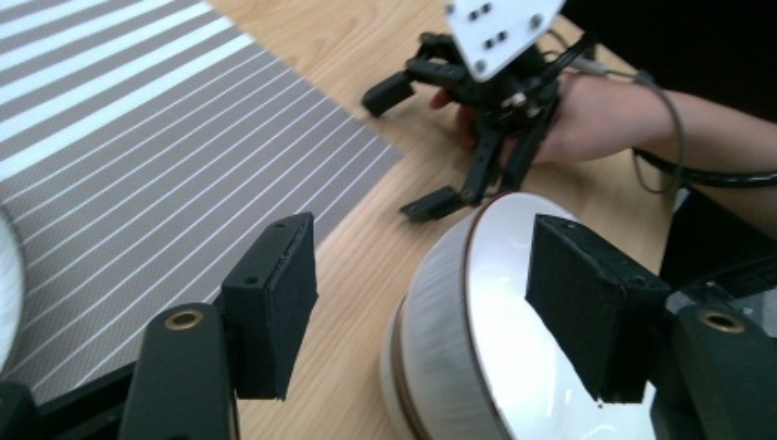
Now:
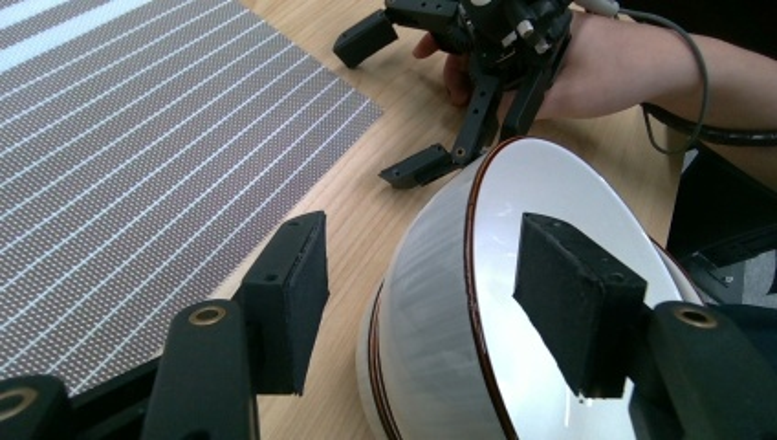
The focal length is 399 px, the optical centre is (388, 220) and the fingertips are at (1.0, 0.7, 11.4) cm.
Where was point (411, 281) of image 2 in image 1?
[426, 298]
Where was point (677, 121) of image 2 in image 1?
[663, 164]
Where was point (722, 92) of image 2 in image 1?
[698, 140]
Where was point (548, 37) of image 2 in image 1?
[539, 101]
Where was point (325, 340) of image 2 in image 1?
[352, 349]
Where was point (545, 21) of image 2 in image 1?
[535, 90]
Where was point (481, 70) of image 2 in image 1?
[485, 125]
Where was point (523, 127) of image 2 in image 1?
[519, 175]
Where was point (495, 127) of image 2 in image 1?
[498, 171]
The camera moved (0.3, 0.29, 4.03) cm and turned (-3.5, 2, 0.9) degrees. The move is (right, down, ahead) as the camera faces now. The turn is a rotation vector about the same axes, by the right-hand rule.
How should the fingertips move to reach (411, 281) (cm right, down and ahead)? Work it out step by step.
Match in image 1: (426, 298)
Lens distortion: small
With the camera's turn undone = (426, 298) rotated by (3.5, -2, -0.9) degrees = (413, 272)
Disparity in y = 272 - 281 = -9 px, too small to triangulate
Depth by eye: about 11.1 cm
Right of the camera = (x - centre x) * depth / focal length = (411 - 388) * 11.1 / 399 = 0.6 cm
Down from the camera = (y - centre y) * depth / focal length = (281 - 220) * 11.1 / 399 = 1.7 cm
Offset = (right, down, depth) - fingertips = (0.6, 1.7, 11.1) - (1.0, 0.7, 11.4) = (-0.4, 1.0, -0.3) cm
Would closing now pinch that exact spot? yes
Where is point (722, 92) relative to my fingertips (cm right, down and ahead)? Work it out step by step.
Match in image 1: (698, 140)
Lens distortion: small
With the camera's turn undone = (698, 140) rotated by (3.5, -2, -0.9) degrees = (679, 112)
Disparity in x = 679 - 722 = -43 px
Pixels from centre = 679 - 388 = 291 px
Depth = (focal length * move right - pixels from centre * move ahead) / disparity = (399 * 0.3 - 291 * 4.03) / (-43) = (119.7 - 1172.73) / (-43) = -1053.03 / (-43) = 24.5 cm
Right of the camera: about 20.8 cm
Down from the camera: about -7.9 cm
Offset = (right, down, depth) - fingertips = (20.8, -7.9, 24.5) - (1.0, 0.7, 11.4) = (19.8, -8.6, 13.1) cm
Would closing now pinch that exact spot? no
